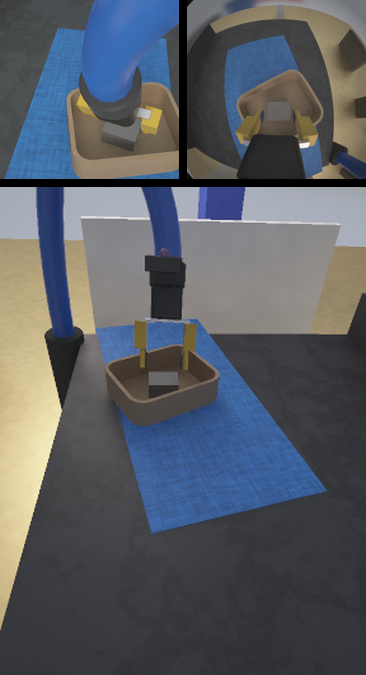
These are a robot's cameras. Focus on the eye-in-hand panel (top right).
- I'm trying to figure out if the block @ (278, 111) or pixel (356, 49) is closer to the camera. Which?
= block @ (278, 111)
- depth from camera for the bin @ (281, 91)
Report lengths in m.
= 0.235
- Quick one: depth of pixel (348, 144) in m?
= 0.782
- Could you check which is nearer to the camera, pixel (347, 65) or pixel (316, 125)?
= pixel (316, 125)
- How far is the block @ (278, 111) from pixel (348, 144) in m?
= 1.863
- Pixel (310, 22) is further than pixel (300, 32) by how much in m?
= 1.332
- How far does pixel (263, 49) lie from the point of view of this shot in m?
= 0.285
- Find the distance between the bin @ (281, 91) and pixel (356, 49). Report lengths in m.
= 1.930
